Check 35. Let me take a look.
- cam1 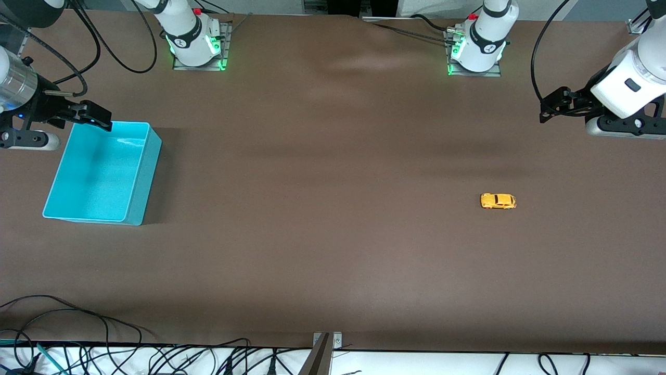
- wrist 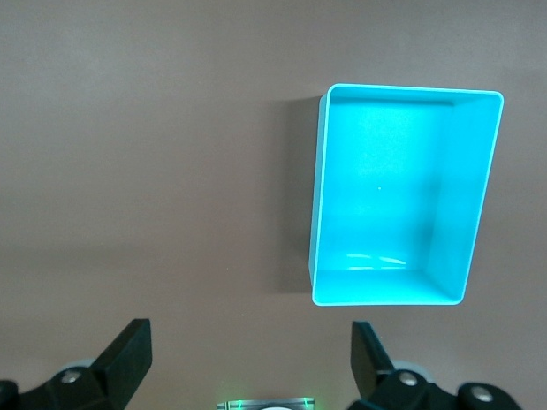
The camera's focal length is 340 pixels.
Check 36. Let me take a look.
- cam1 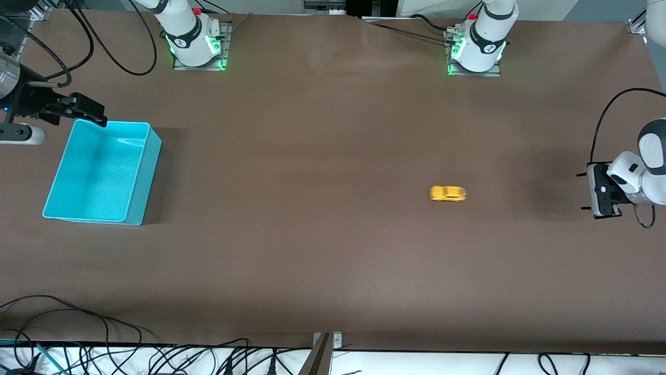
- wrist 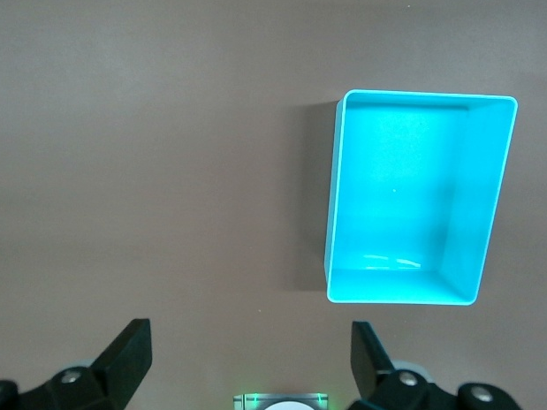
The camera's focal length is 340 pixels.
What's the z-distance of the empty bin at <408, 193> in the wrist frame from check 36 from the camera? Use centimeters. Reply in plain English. 59.5 cm or so.
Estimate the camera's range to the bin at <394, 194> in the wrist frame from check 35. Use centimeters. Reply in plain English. It's 58.3 cm away.
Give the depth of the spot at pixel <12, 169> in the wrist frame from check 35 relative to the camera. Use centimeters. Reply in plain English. Maybe 53.8 cm.
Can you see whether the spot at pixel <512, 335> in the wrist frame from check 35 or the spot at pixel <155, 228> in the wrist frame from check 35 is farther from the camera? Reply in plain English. The spot at pixel <512, 335> in the wrist frame from check 35 is further.
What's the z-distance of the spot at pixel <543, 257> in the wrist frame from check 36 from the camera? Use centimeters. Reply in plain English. The spot at pixel <543, 257> in the wrist frame from check 36 sits about 62.5 cm away.
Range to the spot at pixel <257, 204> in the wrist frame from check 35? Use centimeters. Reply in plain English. Roughly 57.4 cm from the viewpoint.
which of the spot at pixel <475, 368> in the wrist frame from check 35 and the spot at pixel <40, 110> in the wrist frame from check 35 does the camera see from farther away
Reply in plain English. Farther: the spot at pixel <475, 368> in the wrist frame from check 35
